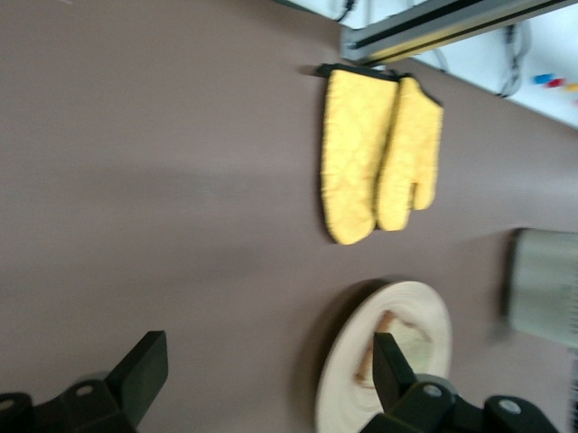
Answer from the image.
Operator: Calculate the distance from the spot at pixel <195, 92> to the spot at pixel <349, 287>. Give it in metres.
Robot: The distance is about 0.33 m.
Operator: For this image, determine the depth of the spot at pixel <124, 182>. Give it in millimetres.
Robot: The spot at pixel <124, 182> sits about 319 mm away.
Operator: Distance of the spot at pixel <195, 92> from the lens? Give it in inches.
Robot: Somewhere near 14 in.
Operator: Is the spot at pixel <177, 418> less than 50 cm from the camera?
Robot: Yes
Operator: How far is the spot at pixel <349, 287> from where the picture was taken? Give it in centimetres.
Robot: It's 51 cm away.
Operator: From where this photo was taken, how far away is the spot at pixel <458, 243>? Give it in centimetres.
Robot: Looks like 69 cm.
